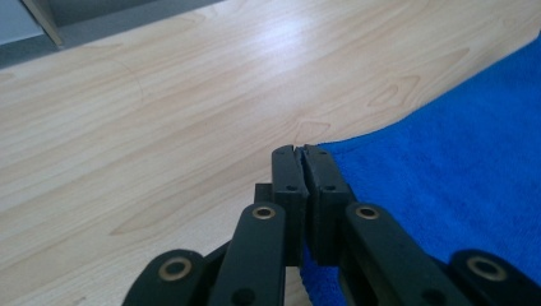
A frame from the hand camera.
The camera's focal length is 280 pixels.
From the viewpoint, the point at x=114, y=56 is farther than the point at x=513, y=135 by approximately 36 millimetres.
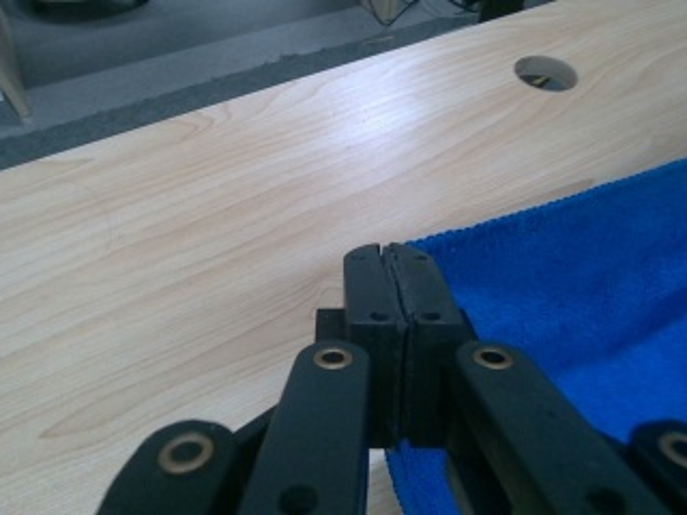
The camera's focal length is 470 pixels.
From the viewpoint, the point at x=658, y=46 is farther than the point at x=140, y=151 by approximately 95 millimetres.
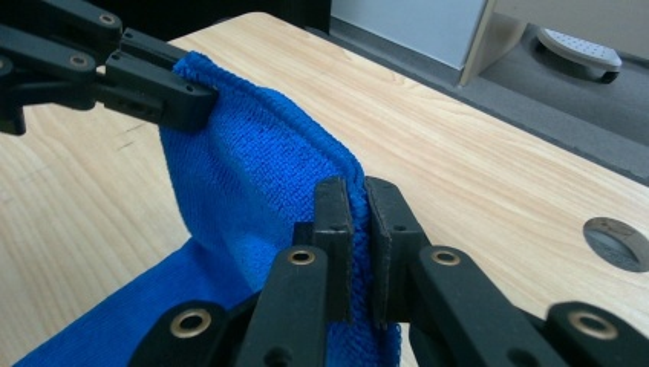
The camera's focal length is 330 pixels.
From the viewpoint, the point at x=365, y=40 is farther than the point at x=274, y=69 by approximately 1244 millimetres.
